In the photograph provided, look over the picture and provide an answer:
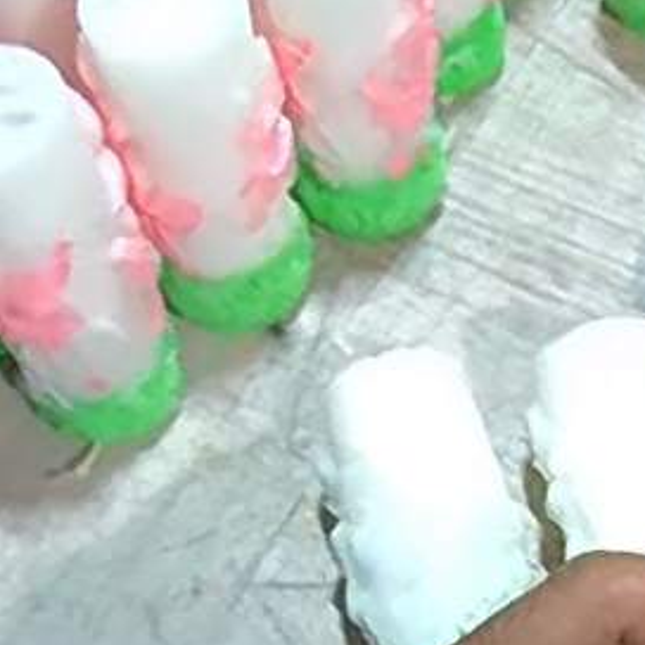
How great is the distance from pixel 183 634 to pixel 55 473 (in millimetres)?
57

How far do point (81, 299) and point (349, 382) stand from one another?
65mm

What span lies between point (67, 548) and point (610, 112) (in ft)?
0.656

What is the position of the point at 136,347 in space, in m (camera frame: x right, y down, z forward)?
(-0.045, 0.006, 0.334)

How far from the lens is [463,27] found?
1.282 feet

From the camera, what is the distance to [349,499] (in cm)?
31.1

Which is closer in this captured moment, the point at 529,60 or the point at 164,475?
the point at 164,475

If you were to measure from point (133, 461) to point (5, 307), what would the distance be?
64 millimetres

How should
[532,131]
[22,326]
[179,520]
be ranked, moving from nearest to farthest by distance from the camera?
[22,326], [179,520], [532,131]

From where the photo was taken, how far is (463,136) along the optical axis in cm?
40.1

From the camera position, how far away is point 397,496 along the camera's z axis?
309 mm

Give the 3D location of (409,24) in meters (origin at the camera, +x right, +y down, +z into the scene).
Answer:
(0.021, -0.072, 0.328)

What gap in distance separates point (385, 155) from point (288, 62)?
0.040 m

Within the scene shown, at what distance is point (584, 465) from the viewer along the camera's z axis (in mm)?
316

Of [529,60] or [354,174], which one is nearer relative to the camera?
[354,174]

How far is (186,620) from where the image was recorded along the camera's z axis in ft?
1.101

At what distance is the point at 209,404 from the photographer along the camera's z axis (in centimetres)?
36.4

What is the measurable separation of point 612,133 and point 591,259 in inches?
1.75

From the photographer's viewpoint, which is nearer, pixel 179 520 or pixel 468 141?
pixel 179 520

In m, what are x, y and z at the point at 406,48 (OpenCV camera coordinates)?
(0.021, -0.067, 0.334)

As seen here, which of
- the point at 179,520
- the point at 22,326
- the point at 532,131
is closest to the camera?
the point at 22,326

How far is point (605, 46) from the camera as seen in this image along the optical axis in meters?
0.414

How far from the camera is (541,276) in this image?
14.75 inches
